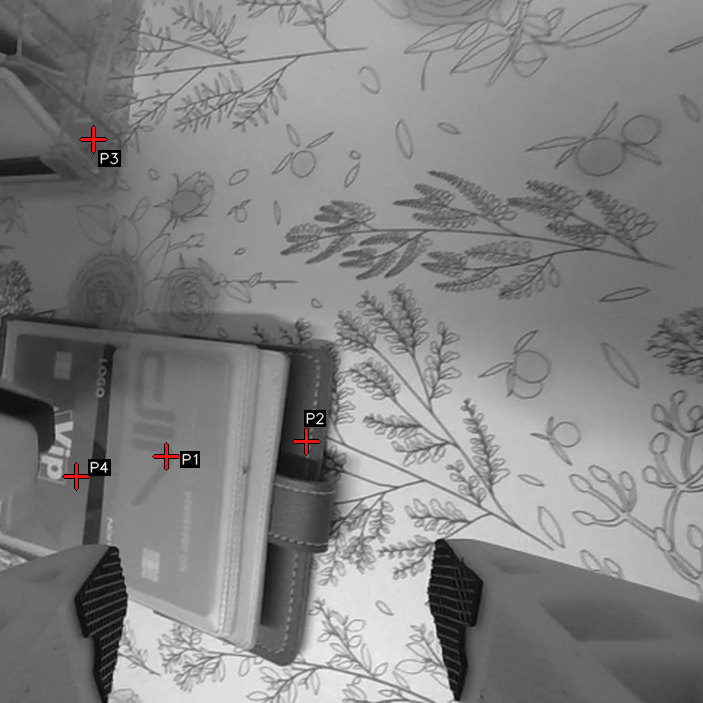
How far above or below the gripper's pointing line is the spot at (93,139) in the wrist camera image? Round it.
5 centimeters up
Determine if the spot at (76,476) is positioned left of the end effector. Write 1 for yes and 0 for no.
1
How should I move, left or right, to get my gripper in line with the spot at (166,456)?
left
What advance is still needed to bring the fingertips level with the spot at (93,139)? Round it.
17 centimeters
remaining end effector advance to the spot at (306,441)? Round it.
8 centimeters
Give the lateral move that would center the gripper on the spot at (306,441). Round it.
1 centimeter to the right
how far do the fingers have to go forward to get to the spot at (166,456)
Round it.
10 centimeters
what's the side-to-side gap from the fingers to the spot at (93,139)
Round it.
7 centimeters to the left
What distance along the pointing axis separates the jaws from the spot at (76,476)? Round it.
11 centimeters
